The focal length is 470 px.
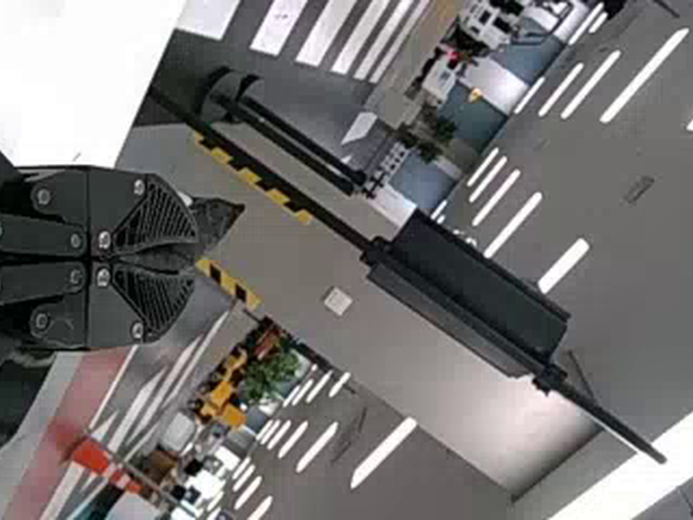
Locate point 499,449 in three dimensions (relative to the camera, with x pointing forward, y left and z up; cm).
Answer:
(260.8, -84.8, -105.6)

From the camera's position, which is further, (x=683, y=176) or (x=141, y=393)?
(x=141, y=393)

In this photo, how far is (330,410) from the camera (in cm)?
815.2

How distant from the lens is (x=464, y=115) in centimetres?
1149.6

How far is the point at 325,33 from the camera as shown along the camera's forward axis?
320.7 cm

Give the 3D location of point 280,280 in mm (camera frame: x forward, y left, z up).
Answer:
(2582, 364, -114)

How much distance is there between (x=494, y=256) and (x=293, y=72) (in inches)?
159.04

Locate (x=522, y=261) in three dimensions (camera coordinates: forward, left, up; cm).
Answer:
(516.5, -193.9, -1.3)

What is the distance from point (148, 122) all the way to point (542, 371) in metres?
1.901

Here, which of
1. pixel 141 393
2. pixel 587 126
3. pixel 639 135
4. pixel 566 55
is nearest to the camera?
pixel 639 135

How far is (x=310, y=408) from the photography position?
31.591ft

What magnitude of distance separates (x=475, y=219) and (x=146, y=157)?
23.461 ft

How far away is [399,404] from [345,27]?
270.4 cm

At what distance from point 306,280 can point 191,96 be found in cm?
108.3

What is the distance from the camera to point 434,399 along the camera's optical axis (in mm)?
2600

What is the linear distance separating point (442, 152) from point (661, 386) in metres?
10.085

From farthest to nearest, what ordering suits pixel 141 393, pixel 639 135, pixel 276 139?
pixel 141 393 → pixel 639 135 → pixel 276 139

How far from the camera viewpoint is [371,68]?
5166 millimetres

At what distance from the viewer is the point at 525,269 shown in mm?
4919

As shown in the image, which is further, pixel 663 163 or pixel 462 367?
pixel 663 163

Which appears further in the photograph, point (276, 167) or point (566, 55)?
point (566, 55)

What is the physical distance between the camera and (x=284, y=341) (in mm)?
10093

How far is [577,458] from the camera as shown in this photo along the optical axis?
248.7cm
